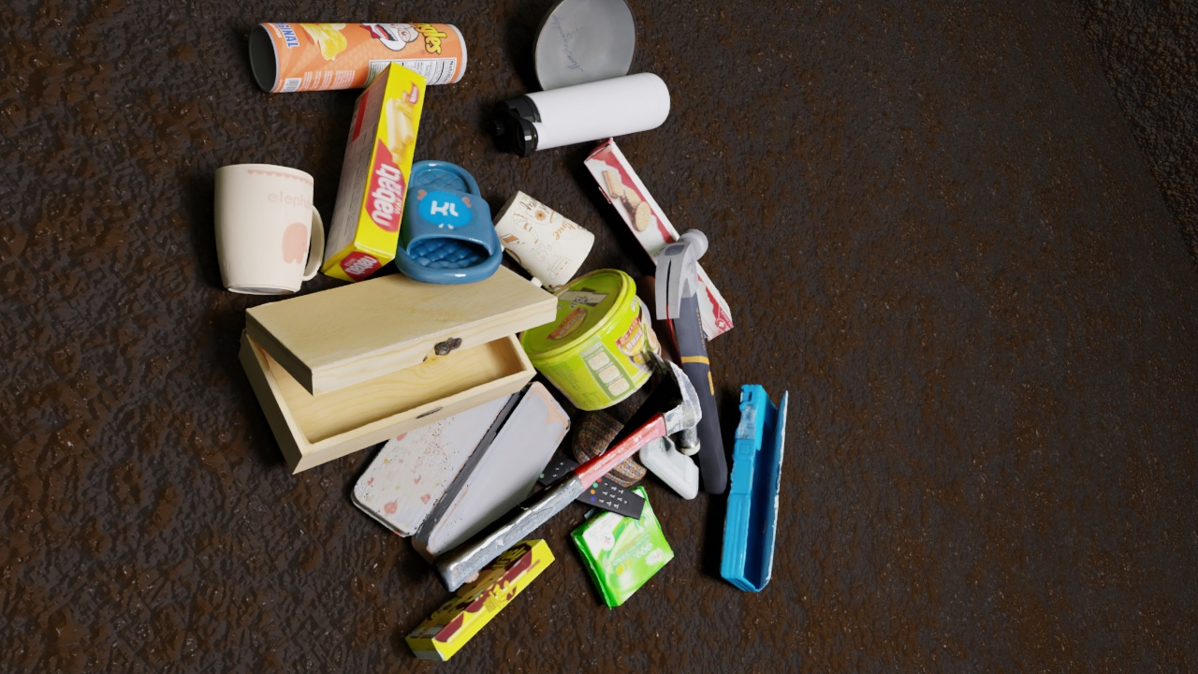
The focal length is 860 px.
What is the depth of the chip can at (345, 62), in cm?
87.3
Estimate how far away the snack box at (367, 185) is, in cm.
83.4
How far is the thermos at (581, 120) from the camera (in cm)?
100.6
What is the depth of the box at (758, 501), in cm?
106.9
